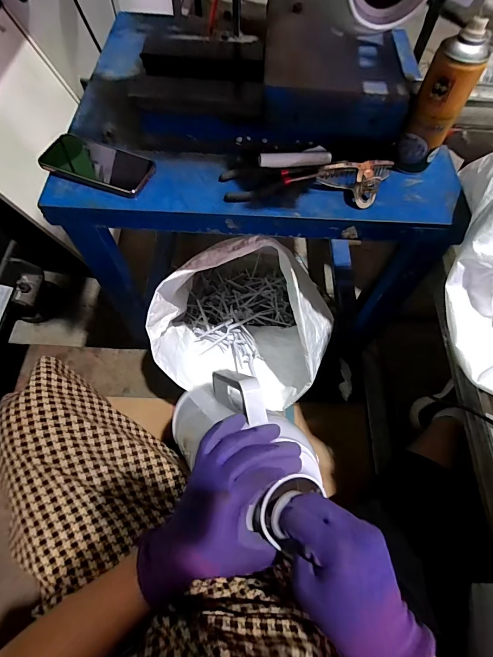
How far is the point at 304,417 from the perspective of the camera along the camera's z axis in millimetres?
862

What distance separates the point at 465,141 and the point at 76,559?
0.98 metres

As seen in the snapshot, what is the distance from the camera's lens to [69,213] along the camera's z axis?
51.5 cm

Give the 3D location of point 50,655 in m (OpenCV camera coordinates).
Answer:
(-0.166, 0.278, 0.284)

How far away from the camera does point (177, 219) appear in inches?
20.20

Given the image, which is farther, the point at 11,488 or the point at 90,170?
the point at 90,170

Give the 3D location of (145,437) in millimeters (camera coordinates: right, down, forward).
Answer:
(-162, 176, 541)

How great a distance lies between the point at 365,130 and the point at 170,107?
300 mm

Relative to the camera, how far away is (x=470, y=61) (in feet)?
1.35

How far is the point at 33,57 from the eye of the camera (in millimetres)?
1048

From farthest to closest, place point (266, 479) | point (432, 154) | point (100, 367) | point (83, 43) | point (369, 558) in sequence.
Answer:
point (83, 43)
point (100, 367)
point (432, 154)
point (266, 479)
point (369, 558)

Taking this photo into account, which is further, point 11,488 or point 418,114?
point 418,114

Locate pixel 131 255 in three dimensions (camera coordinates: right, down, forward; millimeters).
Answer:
(-427, -269, 1259)

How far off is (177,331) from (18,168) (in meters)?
0.71

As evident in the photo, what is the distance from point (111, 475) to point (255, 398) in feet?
0.71

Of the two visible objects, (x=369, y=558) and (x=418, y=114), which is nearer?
(x=369, y=558)

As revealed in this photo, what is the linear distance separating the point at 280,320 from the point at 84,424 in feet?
1.89

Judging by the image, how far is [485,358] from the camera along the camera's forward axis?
430mm

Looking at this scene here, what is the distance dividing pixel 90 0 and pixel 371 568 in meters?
1.42

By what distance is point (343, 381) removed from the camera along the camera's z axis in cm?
89.9

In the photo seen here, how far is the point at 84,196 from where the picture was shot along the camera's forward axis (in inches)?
19.97

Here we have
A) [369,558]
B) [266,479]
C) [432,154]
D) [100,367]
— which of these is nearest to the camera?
[369,558]

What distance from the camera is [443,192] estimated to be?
1.720 feet
